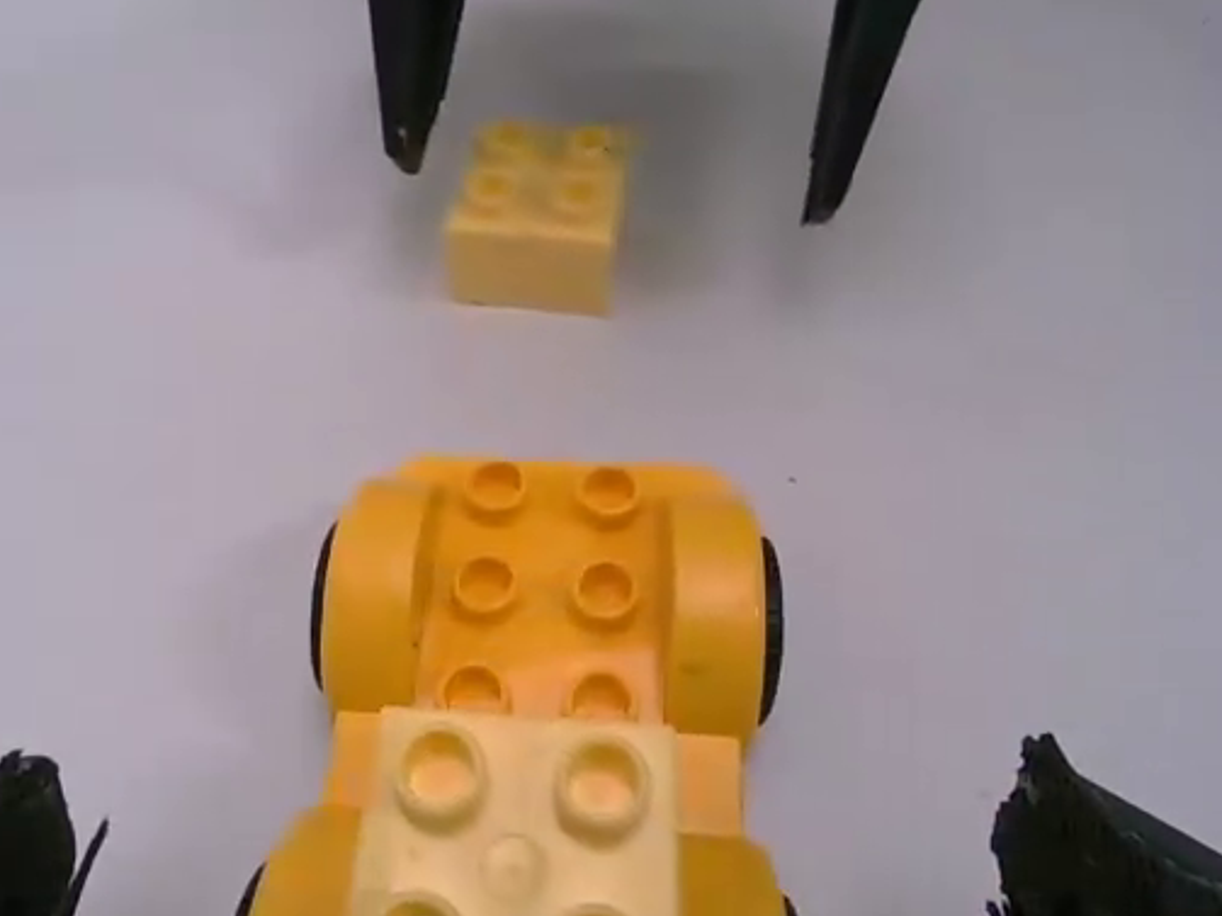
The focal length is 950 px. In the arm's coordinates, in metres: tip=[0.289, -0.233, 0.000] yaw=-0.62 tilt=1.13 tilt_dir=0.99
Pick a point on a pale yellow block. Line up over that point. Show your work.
Pale yellow block: pixel (516, 905)
Going straight down, the gripper lands at: (528, 816)
Error right in the image: about -0.001 m
Error up in the image: about -0.008 m
Image right, in the arm's axes = (cos(yaw), sin(yaw)) = (cos(-0.62), sin(-0.62)) = (0.814, -0.581)
Image up, in the arm's axes = (-sin(yaw), cos(yaw)) = (0.581, 0.814)
Move = error right * image right + error up * image up = -0.001 * (0.814, -0.581) + (-0.008) * (0.581, 0.814) = (-0.005, -0.006) m
Target = tip + move = (0.289, -0.233) + (-0.005, -0.006) = (0.284, -0.239) m
Distance to move = sqrt((-0.005)^2 + (-0.006)^2) = 0.008 m
Lined up to begin with (within 0.02 m)? 0.008 < 0.02, so yes
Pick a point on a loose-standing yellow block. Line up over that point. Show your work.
Loose-standing yellow block: pixel (533, 229)
Going straight down, the gripper lands at: (528, 816)
Error right in the image: about 0.000 m
Error up in the image: about 0.114 m
Image right, in the arm's axes = (cos(yaw), sin(yaw)) = (cos(-0.62), sin(-0.62)) = (0.814, -0.581)
Image up, in the arm's axes = (-sin(yaw), cos(yaw)) = (0.581, 0.814)
Move = error right * image right + error up * image up = 0.000 * (0.814, -0.581) + 0.114 * (0.581, 0.814) = (0.066, 0.093) m
Target = tip + move = (0.289, -0.233) + (0.066, 0.093) = (0.355, -0.140) m
Distance to move = sqrt(0.066^2 + 0.093^2) = 0.114 m
Lined up to begin with (within 0.02 m)? 0.114 >= 0.02, so no
